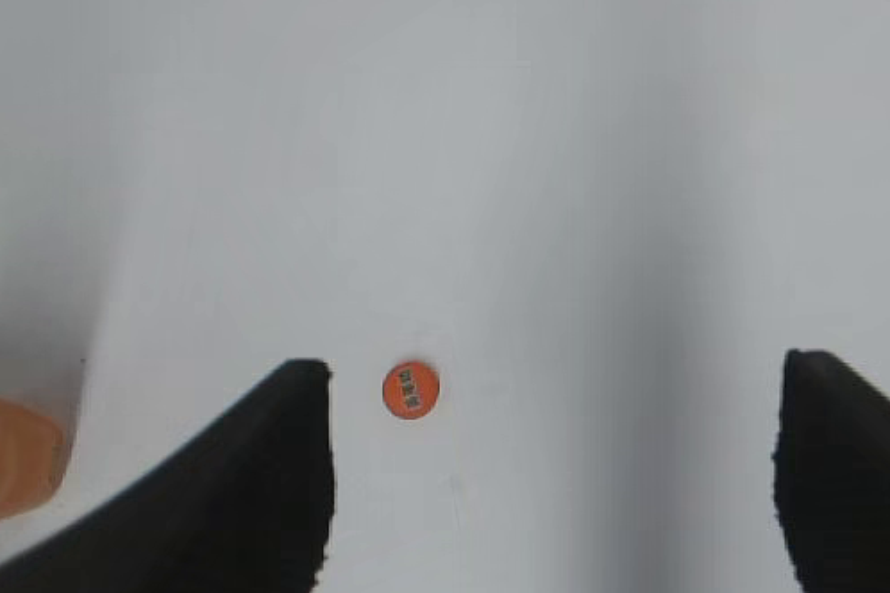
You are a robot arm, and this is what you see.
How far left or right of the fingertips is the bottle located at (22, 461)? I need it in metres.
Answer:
left by 0.251 metres
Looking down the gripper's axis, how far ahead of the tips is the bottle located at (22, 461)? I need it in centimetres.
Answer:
24.5 centimetres
